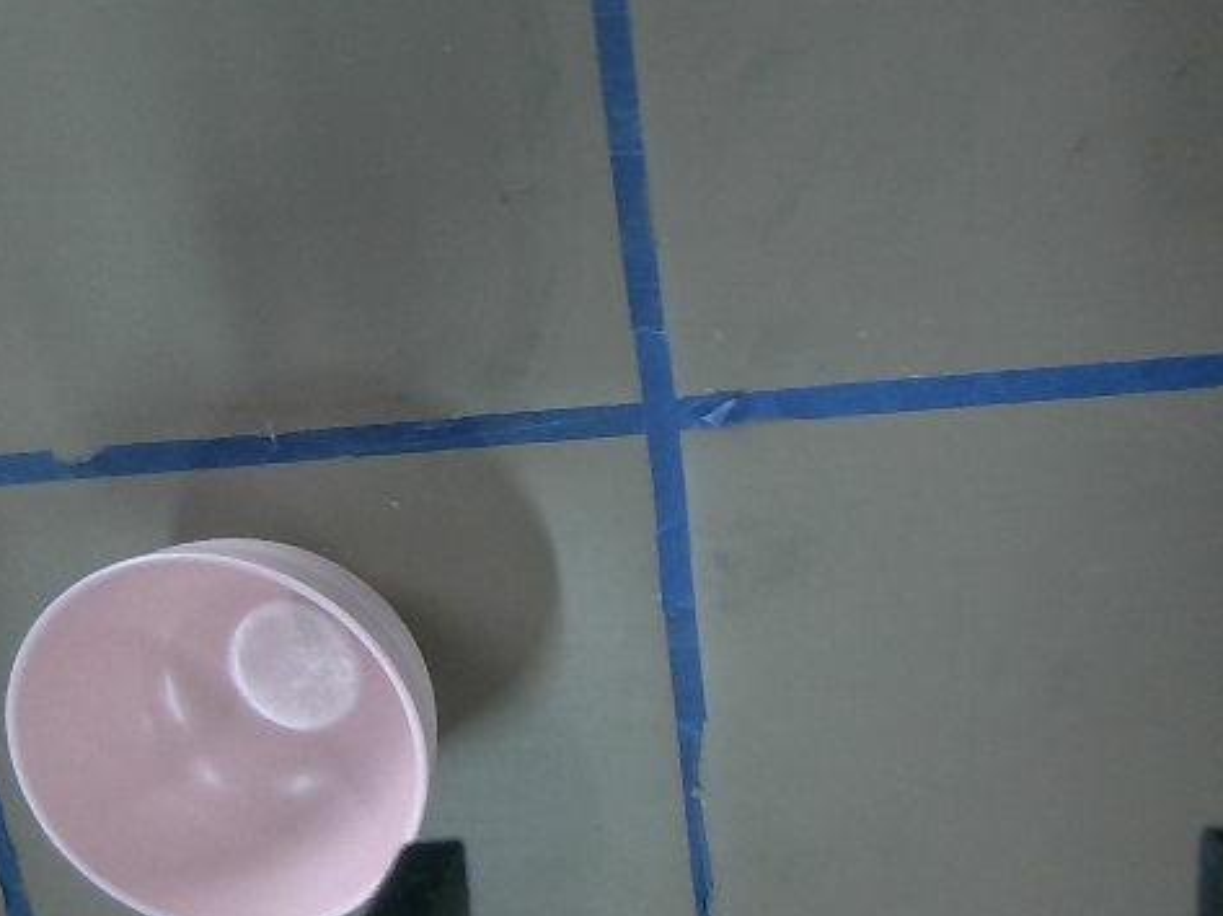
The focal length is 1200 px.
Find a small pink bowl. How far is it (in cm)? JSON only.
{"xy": [223, 736], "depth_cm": 39.5}
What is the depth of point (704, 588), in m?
0.37
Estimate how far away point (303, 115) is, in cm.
33.7
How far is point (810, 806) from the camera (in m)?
0.39
